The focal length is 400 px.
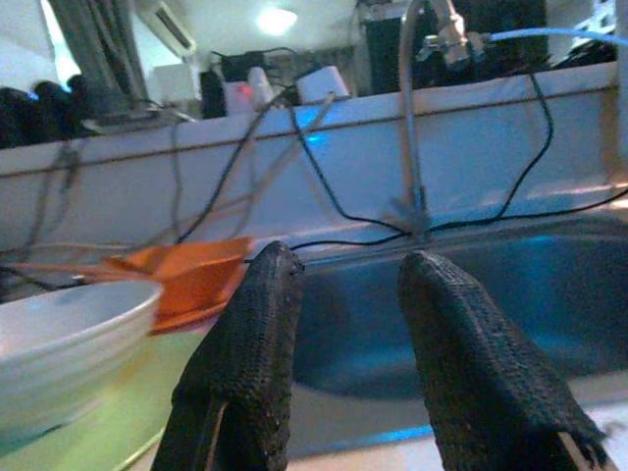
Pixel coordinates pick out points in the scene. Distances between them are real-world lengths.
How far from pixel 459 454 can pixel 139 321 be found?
0.829 ft

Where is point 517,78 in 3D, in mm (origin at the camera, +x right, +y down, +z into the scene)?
(308, -244, 614)

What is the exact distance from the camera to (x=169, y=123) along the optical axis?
0.601 m

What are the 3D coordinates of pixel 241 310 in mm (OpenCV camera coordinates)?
(-14, 14, 73)

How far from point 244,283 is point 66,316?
0.317 m

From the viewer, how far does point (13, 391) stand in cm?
21.3

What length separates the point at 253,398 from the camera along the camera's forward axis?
2.31 inches

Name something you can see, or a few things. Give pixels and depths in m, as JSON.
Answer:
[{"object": "tap", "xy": [408, 108], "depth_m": 0.583}, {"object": "bowl", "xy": [59, 347], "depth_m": 0.215}]

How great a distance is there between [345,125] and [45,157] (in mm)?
468

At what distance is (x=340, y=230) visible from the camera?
25.83 inches

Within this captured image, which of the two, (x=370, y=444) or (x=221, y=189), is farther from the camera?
(x=221, y=189)

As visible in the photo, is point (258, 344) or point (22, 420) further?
point (22, 420)

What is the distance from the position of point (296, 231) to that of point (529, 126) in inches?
16.22

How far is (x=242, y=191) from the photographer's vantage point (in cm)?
64.0

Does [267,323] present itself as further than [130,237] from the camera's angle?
No

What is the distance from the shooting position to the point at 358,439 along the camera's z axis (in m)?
0.200

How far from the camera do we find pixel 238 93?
65.9cm

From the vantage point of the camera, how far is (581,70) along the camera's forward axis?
0.611 meters
